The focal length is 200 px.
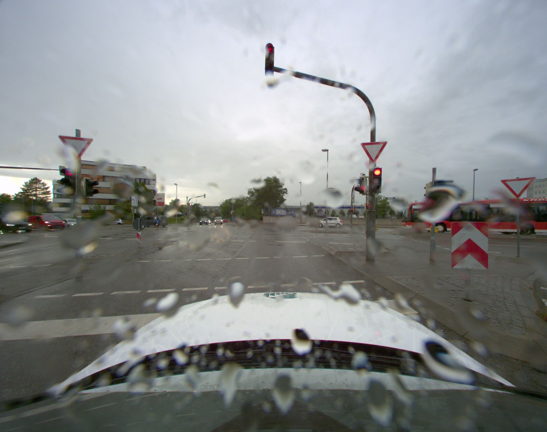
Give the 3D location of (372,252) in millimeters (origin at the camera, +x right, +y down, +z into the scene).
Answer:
(3606, 1408, 7742)

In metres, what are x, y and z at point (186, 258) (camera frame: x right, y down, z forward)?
(-3.34, 1.59, 7.53)

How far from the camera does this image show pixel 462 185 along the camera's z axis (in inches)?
335

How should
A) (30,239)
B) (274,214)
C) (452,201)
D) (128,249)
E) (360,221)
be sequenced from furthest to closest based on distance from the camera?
(274,214)
(360,221)
(452,201)
(30,239)
(128,249)

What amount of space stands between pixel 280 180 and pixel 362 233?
112ft

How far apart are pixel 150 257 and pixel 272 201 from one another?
41960 millimetres

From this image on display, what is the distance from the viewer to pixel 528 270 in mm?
5954

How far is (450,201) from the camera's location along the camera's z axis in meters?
19.4

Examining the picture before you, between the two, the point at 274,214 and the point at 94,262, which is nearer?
the point at 94,262

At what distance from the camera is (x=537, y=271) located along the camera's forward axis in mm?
5898

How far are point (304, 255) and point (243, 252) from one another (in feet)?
8.46

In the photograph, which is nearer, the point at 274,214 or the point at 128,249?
the point at 128,249

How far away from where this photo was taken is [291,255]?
7.79 metres

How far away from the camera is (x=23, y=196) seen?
75914mm

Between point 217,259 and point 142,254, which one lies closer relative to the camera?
point 217,259

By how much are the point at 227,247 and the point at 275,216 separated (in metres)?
40.0

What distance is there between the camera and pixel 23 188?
76.7m

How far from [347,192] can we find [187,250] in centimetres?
739

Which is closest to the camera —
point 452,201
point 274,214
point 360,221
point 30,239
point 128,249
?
point 128,249

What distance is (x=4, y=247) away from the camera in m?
11.4

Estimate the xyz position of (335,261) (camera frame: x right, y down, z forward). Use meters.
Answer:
(1.95, 1.53, 6.83)

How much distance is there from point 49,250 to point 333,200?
1997cm

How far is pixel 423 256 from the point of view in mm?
3508
